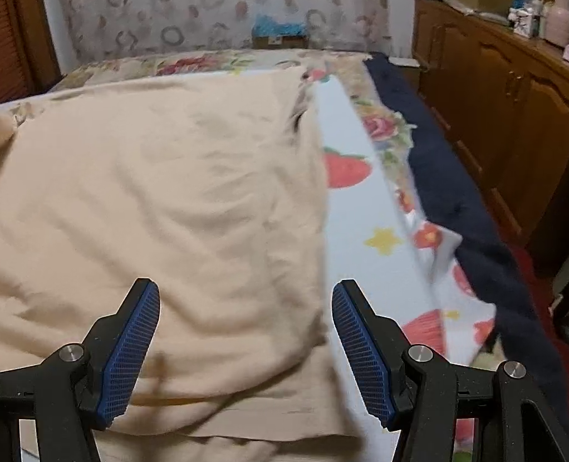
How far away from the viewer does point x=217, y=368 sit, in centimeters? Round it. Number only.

14

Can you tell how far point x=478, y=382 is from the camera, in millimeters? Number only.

72

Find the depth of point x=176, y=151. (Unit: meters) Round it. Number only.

0.26

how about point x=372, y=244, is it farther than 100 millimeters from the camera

Yes.

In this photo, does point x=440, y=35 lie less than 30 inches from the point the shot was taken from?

No.

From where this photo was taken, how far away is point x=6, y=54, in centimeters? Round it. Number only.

89

